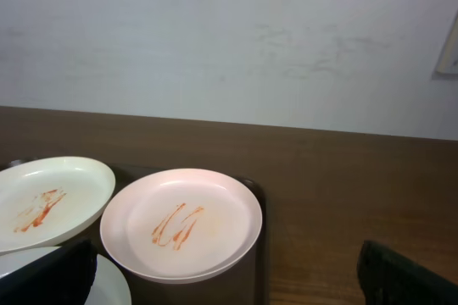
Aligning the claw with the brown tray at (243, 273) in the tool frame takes 1.8 centimeters to the right and 15.8 centimeters down.
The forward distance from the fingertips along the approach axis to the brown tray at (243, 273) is 13.2 centimeters.
